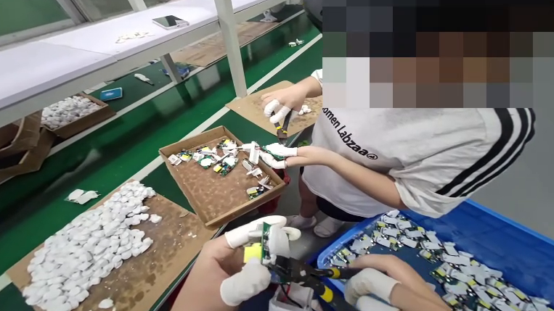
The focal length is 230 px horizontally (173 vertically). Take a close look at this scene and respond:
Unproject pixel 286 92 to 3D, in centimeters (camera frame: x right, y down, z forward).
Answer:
(1.7, -18.0, 47.2)

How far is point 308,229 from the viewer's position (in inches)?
55.51

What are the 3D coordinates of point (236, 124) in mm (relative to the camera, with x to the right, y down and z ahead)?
(-191, -192, 1016)

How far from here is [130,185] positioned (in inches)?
26.99

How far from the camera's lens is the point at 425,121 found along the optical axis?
0.351 metres

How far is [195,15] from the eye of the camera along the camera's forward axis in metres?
0.662

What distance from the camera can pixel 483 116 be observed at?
307 millimetres

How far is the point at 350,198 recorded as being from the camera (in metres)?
0.597

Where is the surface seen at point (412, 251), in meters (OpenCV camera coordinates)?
(0.492, 0.461, 0.961)

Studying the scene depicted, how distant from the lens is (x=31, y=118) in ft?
2.480

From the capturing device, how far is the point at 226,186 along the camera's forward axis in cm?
72.1

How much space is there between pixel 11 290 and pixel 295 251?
3.473ft

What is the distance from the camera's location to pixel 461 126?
325 mm

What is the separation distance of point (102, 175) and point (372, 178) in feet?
2.879

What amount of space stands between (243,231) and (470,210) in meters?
0.816

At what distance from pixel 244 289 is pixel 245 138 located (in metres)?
0.892
